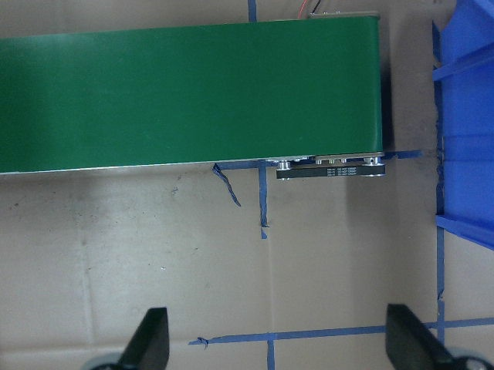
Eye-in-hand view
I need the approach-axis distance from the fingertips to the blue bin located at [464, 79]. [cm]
Roughly 26.9 cm.
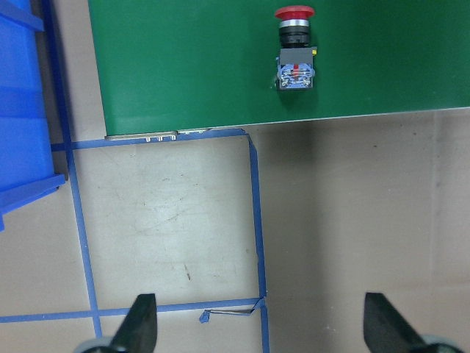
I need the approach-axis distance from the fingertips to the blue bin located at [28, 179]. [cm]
Roughly 23.1 cm.
